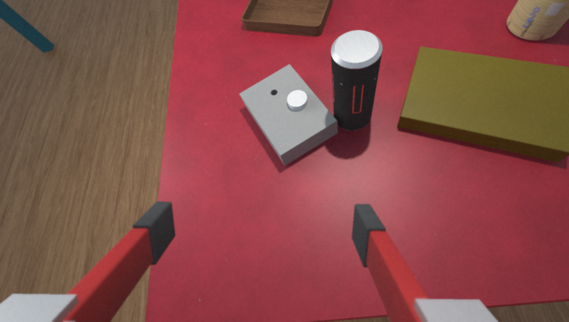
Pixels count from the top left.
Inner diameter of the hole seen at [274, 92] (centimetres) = 1.0
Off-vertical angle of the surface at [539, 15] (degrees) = 0
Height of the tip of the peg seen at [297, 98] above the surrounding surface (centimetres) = 0.9
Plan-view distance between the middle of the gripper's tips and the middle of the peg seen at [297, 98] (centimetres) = 21.4
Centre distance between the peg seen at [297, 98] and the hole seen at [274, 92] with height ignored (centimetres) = 4.1
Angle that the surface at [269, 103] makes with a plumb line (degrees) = 90
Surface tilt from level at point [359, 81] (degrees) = 90
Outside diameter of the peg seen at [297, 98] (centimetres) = 2.8
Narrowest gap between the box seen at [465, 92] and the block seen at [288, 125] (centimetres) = 8.1
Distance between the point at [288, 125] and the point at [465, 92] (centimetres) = 23.5
